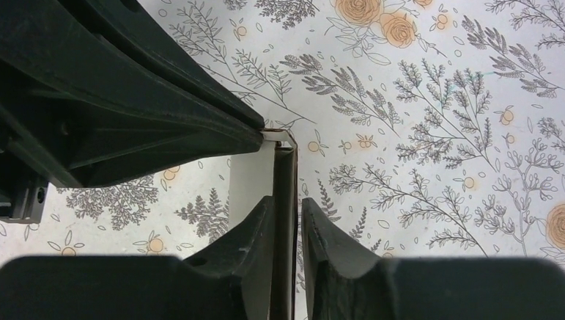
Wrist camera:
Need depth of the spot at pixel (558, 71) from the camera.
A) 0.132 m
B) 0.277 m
B
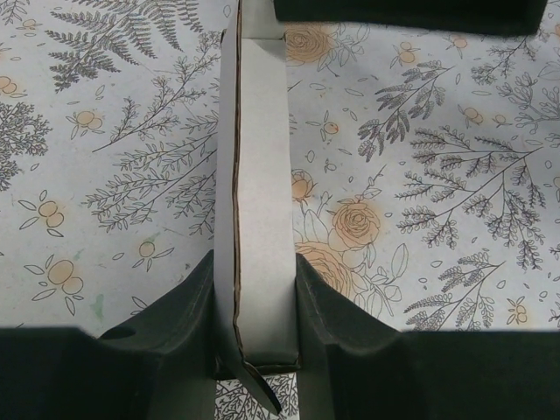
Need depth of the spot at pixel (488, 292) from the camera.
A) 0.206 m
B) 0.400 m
A
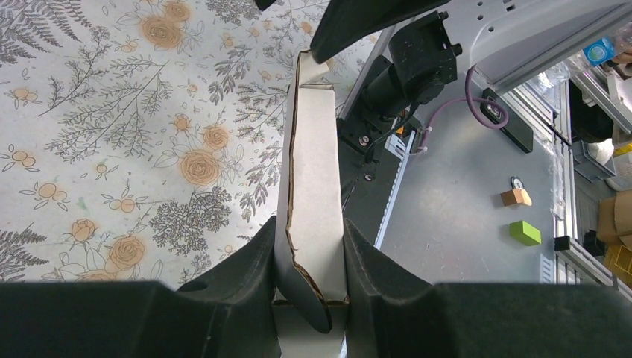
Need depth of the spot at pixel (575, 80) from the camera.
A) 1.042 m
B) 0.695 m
A
